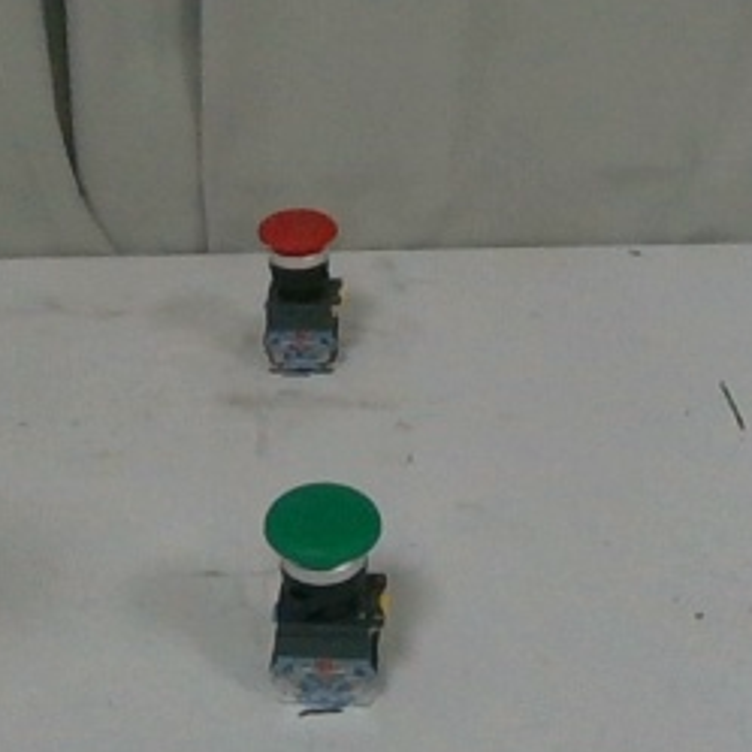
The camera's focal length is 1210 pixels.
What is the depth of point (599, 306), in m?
0.654
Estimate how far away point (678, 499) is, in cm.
51.6
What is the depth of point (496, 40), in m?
0.628
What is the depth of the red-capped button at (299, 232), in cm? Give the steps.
Physical size: about 3.6 cm
Edge pixels: (261, 232), (336, 232)
Size in the image = 336 - 261 = 75 px
Depth = focal length * physical size / size in the image = 1210 * 3.6 / 75 = 58.1 cm
